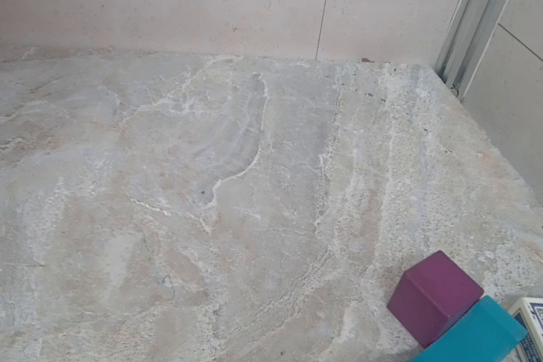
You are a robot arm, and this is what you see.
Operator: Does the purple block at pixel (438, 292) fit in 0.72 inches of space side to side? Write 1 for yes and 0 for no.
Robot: 0
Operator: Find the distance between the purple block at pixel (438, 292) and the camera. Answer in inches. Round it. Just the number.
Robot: 8
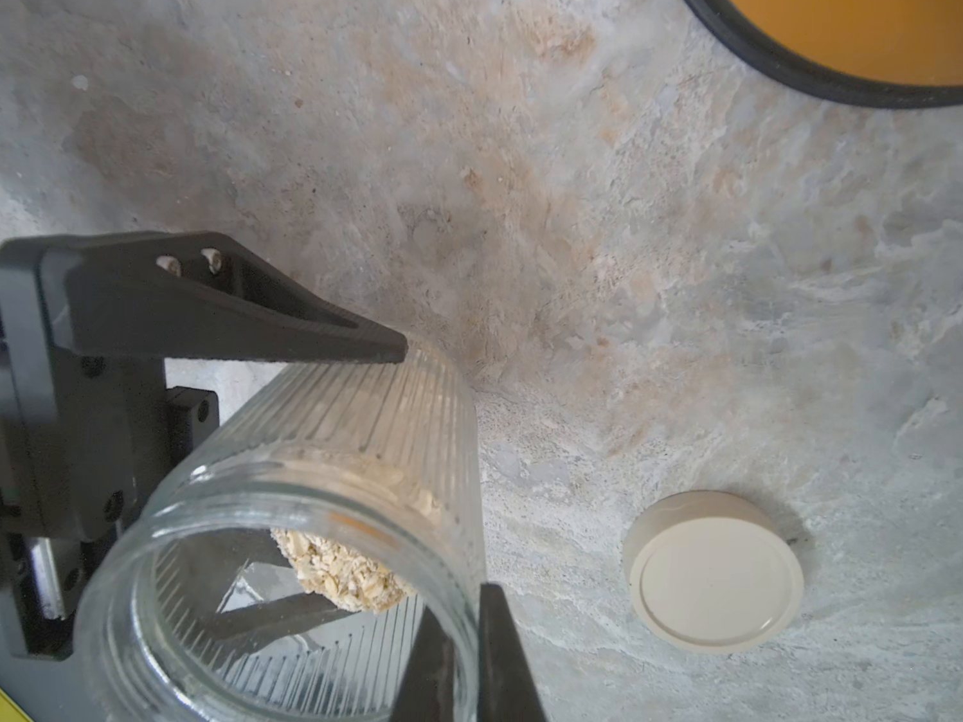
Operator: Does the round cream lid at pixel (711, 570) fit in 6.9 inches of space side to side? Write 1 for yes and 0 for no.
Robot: 1
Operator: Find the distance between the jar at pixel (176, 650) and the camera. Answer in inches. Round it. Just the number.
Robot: 4
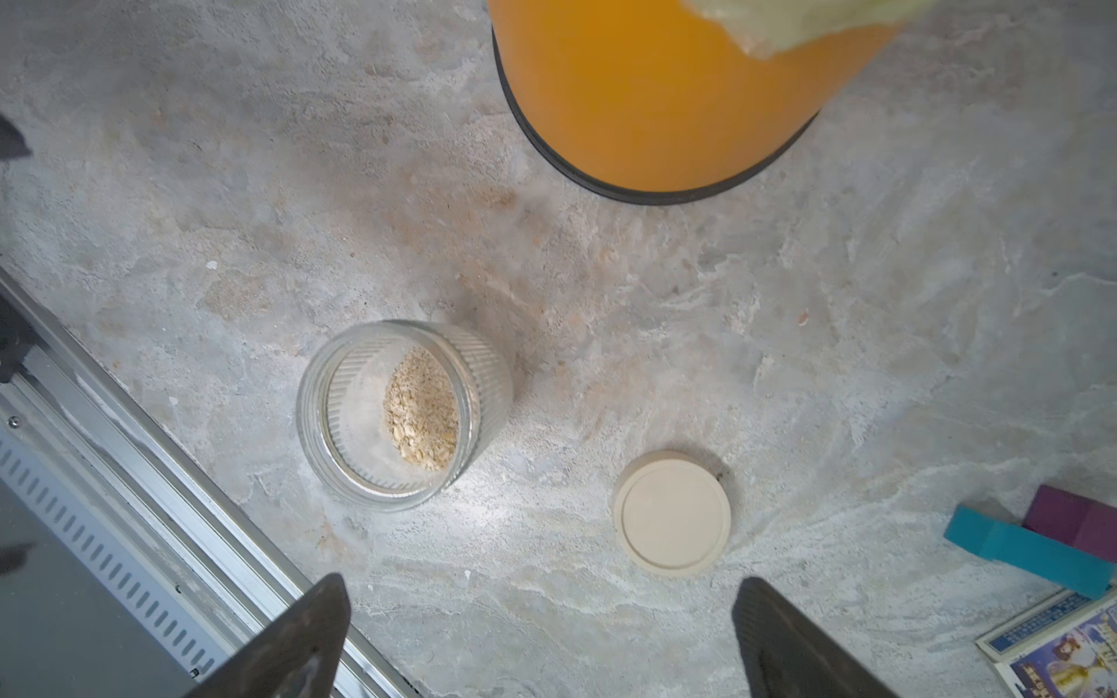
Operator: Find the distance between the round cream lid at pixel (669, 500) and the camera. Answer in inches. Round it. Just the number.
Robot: 11
